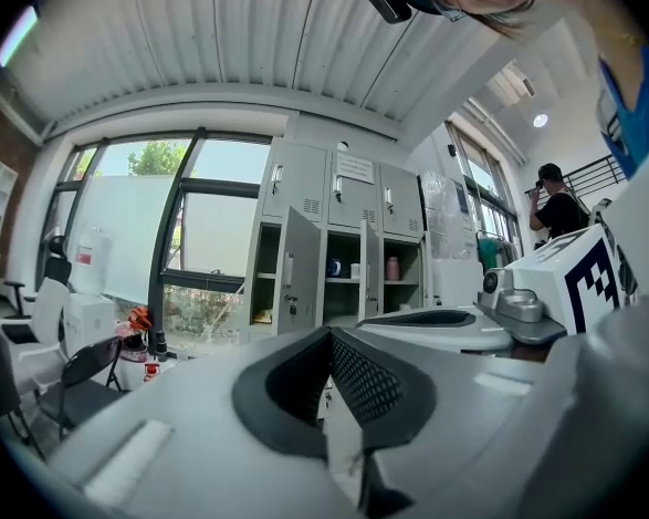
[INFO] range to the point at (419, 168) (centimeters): 161
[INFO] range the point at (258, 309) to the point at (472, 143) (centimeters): 579
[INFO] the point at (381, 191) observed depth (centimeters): 85
